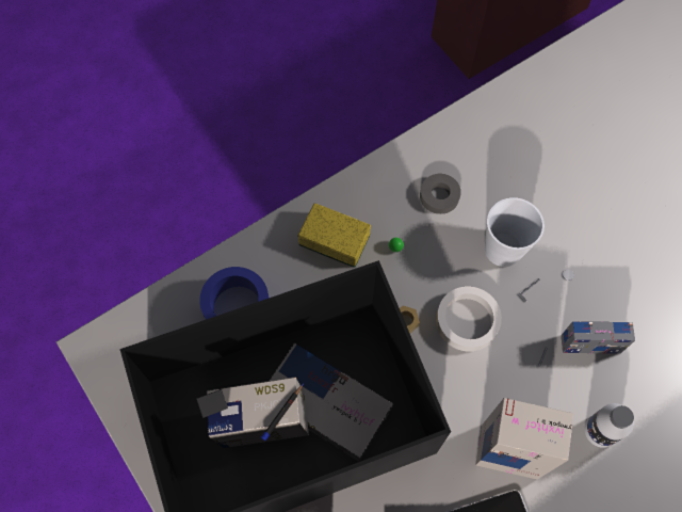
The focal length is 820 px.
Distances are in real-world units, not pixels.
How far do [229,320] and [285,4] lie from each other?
1.649 meters

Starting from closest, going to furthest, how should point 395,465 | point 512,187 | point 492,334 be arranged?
point 395,465 < point 492,334 < point 512,187

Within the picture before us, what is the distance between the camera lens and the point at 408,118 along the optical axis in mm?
2400

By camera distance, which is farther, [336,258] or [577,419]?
[336,258]

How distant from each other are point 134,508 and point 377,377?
0.975 metres

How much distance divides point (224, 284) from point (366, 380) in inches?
10.71

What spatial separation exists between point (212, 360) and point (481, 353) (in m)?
0.423

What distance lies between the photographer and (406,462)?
1.200 meters

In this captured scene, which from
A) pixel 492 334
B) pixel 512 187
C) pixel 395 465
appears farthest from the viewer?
pixel 512 187

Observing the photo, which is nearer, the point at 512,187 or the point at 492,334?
the point at 492,334

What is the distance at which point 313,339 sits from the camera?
130.2 cm

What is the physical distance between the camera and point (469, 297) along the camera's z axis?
132.5 centimetres

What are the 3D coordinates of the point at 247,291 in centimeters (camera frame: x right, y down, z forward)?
(-15.2, 5.8, 133.6)

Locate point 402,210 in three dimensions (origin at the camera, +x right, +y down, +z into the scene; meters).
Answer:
(0.104, -0.077, 1.395)

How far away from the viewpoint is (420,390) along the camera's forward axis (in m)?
1.167

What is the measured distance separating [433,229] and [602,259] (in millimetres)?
284

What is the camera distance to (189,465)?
1224 mm

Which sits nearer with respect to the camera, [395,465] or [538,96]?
[395,465]

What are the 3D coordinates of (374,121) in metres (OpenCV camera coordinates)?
(0.098, -0.393, 2.396)

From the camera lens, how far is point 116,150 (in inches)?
92.56

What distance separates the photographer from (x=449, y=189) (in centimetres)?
139.6

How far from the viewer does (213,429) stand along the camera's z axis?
1.145 meters

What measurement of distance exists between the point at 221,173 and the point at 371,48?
61.0 cm
